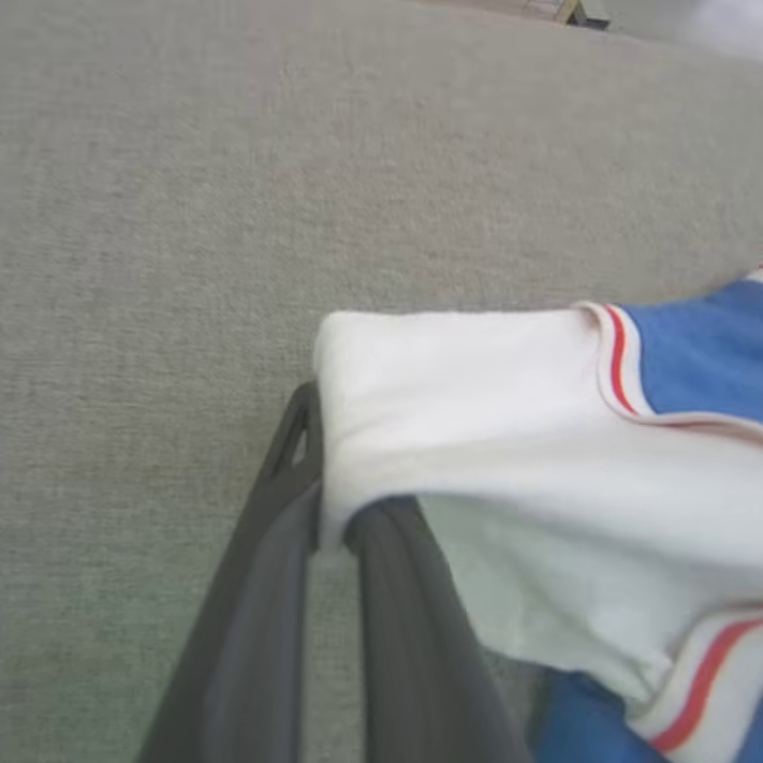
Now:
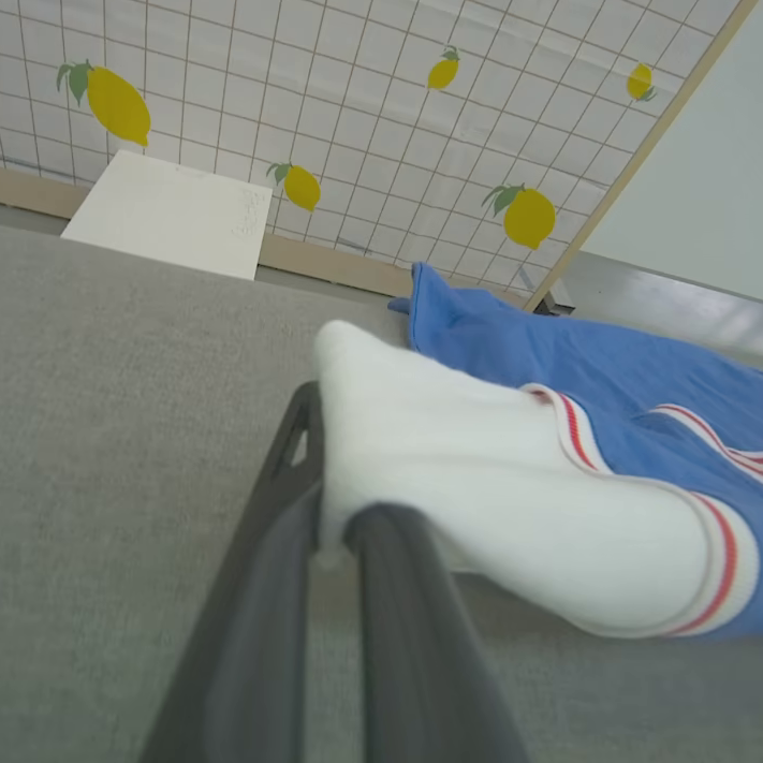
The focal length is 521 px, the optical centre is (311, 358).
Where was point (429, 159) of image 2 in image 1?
out of view
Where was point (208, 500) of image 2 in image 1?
[102, 181]
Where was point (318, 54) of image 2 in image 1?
out of view
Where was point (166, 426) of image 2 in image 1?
[54, 113]
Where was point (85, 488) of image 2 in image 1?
out of view
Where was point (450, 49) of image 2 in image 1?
out of view
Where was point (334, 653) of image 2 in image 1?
[237, 310]
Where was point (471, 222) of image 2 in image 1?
out of view
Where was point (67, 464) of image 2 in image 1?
out of view
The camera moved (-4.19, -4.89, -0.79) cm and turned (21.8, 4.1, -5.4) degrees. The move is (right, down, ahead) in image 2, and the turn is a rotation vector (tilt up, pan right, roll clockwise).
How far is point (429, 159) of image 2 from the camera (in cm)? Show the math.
In image 1: out of view, so can't triangulate
Estimated depth ≈ 70.5 cm
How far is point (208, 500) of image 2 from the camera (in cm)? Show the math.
In image 1: (102, 181)
Lens distortion: small
Without the rotation = (102, 181) rotated by (-21.8, -4.1, 5.4) degrees = (79, 364)
Disparity in y = 364 - 500 = -136 px
Pixels from centre = 364 - 358 = 6 px
Depth = (focal length * move down - pixels from centre * move ahead) / disparity = (521 * (-4.89) - 6 * (-0.79)) / (-136) = (-2547.69 - (-4.74)) / (-136) = -2542.95 / (-136) = 18.7 cm
